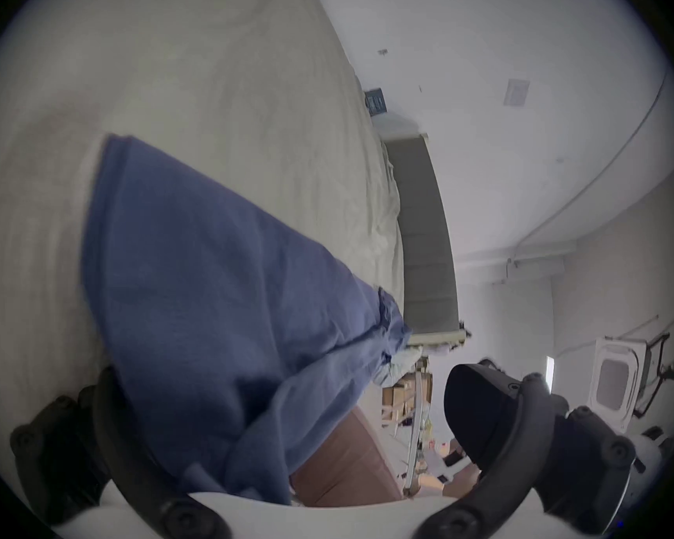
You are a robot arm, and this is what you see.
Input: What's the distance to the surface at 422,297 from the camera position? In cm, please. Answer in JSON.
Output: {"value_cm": 100.3}
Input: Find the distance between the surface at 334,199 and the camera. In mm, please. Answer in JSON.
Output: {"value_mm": 273}
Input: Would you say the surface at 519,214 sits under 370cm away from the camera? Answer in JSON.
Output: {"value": true}
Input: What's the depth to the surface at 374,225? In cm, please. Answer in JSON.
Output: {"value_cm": 55.4}
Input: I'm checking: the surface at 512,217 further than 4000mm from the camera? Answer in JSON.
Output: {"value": false}
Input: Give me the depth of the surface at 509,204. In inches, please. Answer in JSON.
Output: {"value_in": 83.2}
